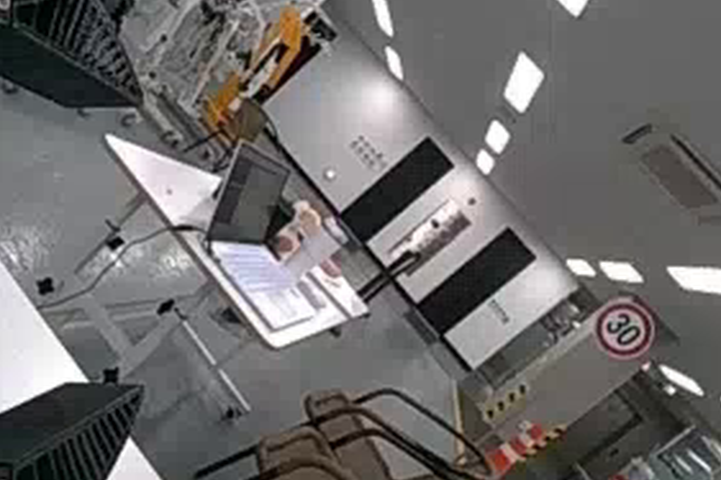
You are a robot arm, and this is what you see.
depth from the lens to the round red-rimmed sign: 15 feet.
